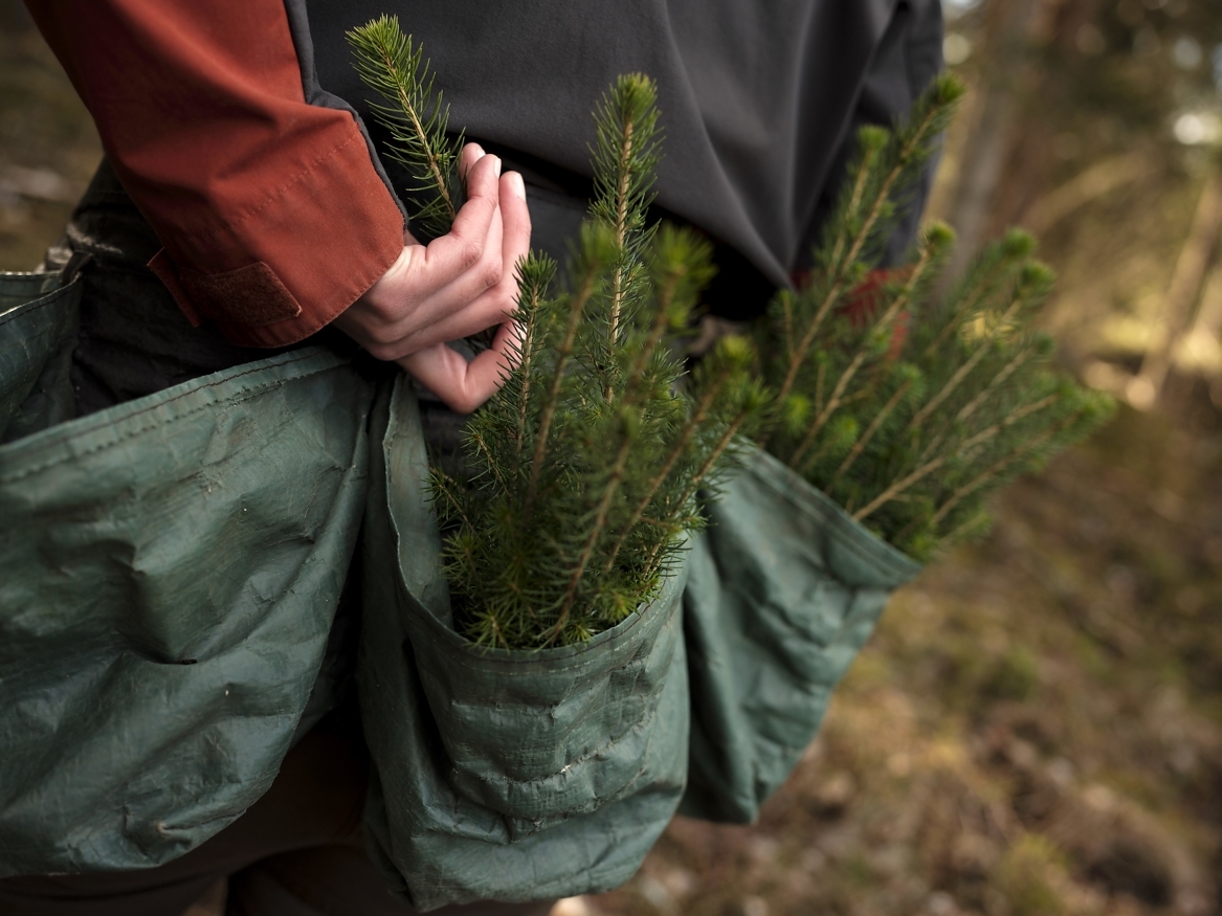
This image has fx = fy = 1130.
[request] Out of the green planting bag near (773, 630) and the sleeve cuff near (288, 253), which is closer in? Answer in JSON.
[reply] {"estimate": "sleeve cuff"}
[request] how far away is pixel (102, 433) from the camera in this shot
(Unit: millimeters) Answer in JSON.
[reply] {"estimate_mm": 455}
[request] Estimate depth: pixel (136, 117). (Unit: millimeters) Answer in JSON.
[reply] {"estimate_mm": 478}
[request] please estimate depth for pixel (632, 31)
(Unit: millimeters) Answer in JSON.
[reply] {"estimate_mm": 598}
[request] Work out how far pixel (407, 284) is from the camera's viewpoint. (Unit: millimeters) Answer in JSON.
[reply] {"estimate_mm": 529}
